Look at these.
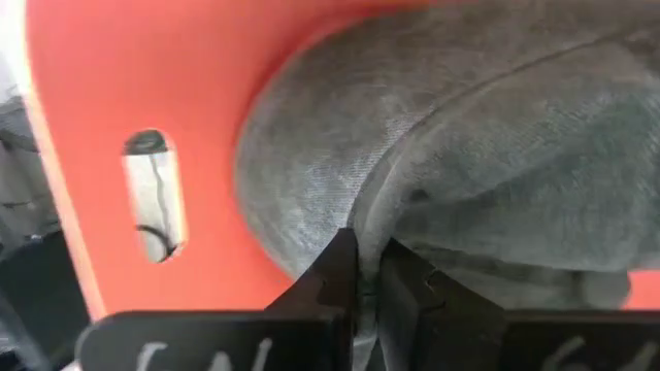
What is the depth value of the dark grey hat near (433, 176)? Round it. 4 inches.
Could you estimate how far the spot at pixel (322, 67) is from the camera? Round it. 5 inches.
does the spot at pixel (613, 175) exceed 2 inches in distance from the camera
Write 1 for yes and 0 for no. 1
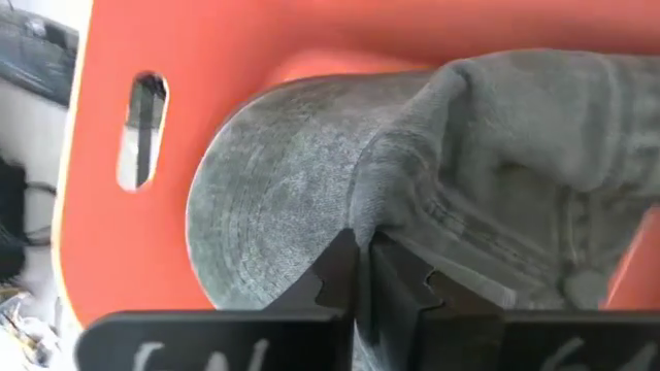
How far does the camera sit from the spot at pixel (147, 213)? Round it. 7 inches.
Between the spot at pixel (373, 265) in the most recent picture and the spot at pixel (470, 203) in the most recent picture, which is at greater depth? The spot at pixel (470, 203) in the most recent picture.
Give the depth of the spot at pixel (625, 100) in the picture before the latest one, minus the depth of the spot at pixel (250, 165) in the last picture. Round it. -2 inches.
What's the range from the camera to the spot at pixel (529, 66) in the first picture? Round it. 4 inches.
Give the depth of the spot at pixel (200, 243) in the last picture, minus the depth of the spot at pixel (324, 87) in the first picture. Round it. 1 inch.
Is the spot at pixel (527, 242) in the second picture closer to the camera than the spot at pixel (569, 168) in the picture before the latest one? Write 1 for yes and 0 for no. 0
